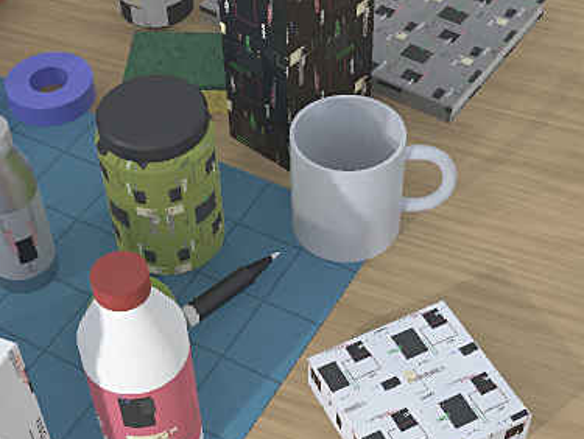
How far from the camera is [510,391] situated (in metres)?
0.661

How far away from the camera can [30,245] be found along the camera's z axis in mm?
727

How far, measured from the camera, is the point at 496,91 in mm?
894

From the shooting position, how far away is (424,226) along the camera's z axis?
79.5cm

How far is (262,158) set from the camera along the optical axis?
0.847m

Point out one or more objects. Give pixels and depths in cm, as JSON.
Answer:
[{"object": "jar", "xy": [161, 172], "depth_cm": 68.6}]

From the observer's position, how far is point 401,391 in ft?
2.174
